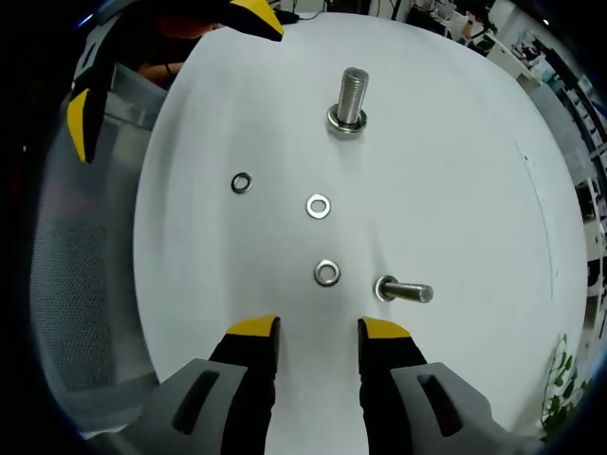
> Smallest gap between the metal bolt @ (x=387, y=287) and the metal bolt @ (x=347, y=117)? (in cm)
~11.7 cm
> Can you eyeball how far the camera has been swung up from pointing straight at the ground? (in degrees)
~14°
